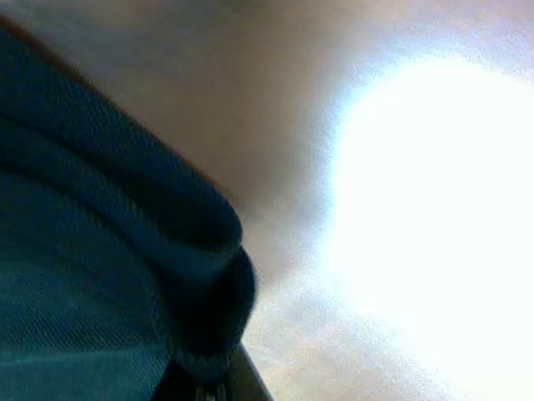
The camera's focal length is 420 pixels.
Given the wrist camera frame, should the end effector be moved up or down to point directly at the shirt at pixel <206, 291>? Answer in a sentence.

Head up to aim at the shirt at pixel <206, 291>.

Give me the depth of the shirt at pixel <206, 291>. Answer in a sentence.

It's 0.094m away.

